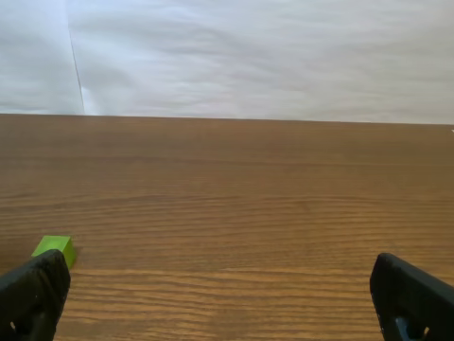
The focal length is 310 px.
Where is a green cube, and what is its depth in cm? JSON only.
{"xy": [52, 242], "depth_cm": 30.4}
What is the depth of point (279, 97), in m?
0.628
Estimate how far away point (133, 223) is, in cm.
36.8
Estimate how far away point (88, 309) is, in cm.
27.1
